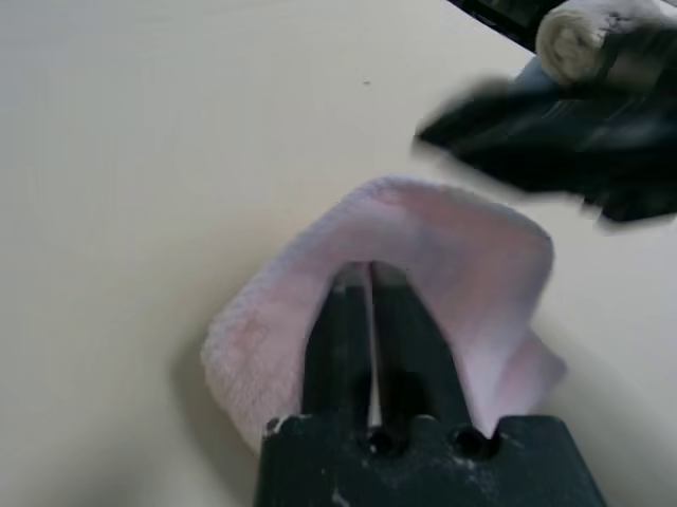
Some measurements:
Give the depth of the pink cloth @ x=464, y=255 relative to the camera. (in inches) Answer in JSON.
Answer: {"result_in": 7.5}
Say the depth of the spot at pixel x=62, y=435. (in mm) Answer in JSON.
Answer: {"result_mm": 171}
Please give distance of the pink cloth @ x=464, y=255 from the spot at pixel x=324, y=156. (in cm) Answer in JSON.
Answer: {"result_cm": 16.1}
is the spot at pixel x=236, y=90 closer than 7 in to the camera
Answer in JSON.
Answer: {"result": false}
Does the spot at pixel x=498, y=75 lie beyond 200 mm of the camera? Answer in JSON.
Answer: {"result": true}
